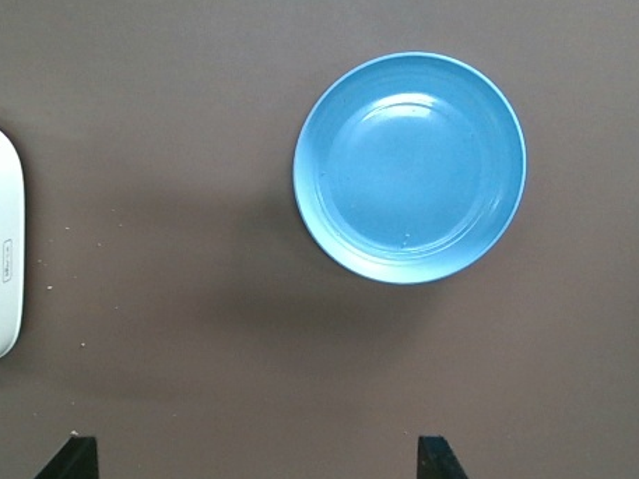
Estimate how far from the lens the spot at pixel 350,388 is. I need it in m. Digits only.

0.541

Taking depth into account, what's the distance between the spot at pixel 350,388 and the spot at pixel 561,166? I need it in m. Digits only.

0.288

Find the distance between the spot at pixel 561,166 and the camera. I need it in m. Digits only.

0.494

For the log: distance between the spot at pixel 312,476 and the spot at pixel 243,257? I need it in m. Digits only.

0.248

